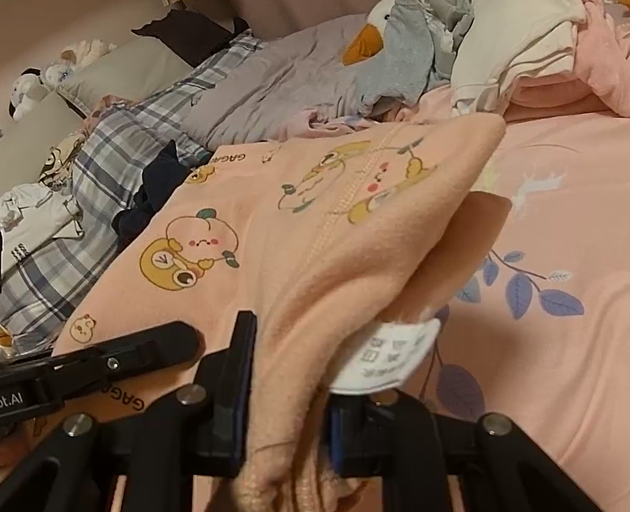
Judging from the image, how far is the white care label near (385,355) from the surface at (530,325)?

Roughly 22.0 centimeters.

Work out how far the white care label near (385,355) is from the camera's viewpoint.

The depth is 8.7 centimeters.

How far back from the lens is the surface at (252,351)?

That's 9.5 centimeters.

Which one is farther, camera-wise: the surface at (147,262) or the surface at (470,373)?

Probably the surface at (470,373).

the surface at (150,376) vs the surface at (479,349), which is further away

Farther: the surface at (479,349)

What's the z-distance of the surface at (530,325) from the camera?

24.8 centimeters from the camera.

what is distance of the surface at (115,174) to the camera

About 76.8 centimeters from the camera.

